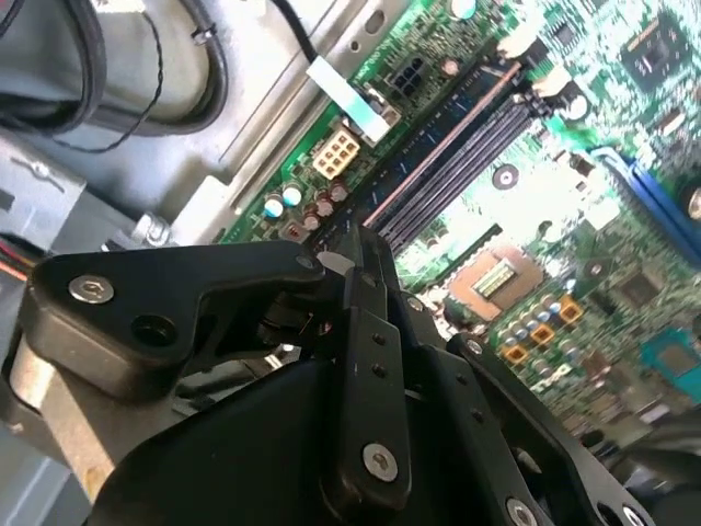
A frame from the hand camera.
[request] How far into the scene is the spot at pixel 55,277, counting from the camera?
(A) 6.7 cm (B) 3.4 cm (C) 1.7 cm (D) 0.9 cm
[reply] (A) 6.7 cm
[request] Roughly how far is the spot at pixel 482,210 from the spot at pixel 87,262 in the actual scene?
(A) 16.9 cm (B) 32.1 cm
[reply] (A) 16.9 cm
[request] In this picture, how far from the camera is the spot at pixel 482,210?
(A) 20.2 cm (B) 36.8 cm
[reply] (A) 20.2 cm
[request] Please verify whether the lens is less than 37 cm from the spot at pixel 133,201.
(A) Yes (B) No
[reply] (A) Yes
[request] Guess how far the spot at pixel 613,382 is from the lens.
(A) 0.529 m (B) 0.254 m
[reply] (B) 0.254 m
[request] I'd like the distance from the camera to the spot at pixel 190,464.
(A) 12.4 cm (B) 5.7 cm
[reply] (B) 5.7 cm
